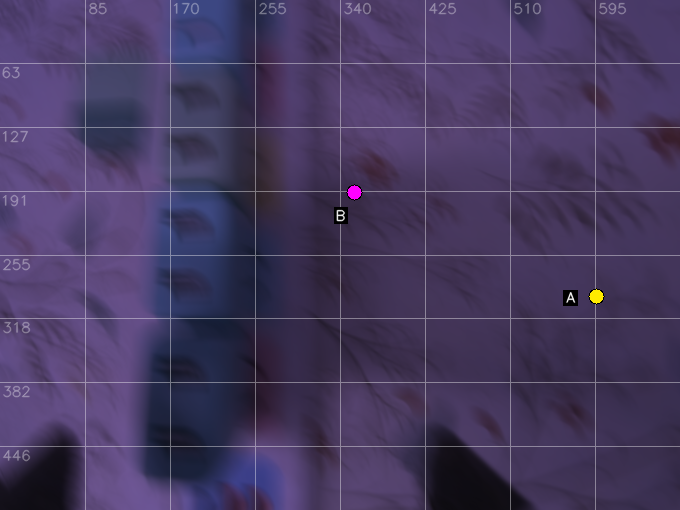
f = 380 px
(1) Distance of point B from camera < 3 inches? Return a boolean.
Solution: false
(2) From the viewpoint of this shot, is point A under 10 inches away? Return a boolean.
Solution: true
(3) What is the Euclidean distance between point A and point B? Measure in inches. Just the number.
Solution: 4.4
